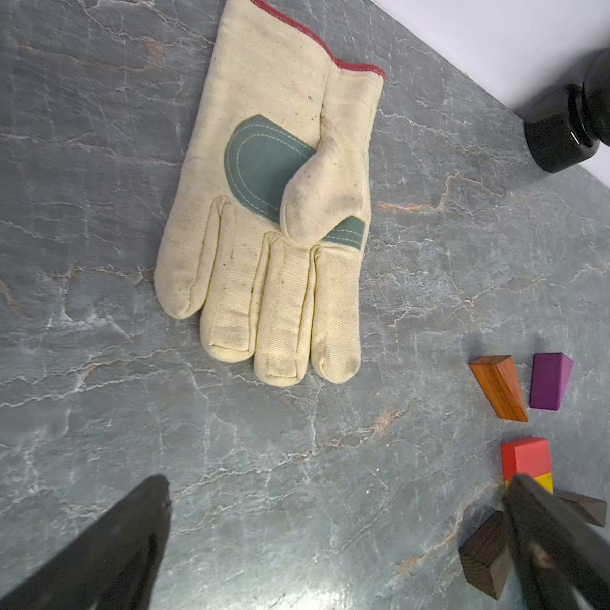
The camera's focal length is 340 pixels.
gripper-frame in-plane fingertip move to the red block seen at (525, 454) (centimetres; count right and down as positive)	18.6, 18.3
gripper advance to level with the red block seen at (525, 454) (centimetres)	16.9
